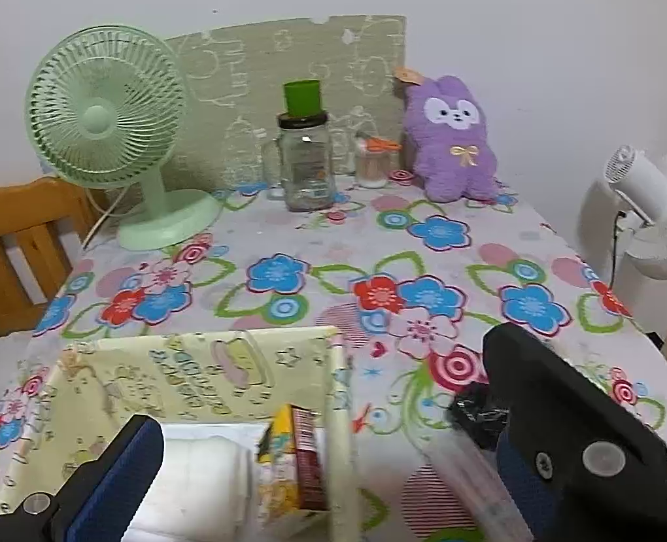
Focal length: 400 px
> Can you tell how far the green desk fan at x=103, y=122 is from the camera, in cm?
38.4 cm from the camera.
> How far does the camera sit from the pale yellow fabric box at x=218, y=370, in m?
It's roughly 0.247 m from the lens.
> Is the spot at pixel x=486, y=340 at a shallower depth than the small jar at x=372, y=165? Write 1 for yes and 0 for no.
1
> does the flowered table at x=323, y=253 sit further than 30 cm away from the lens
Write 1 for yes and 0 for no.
1
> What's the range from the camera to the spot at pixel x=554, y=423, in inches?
Somewhere near 2.4 in.
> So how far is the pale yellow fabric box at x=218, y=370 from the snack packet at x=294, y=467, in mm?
Just about 83 mm.
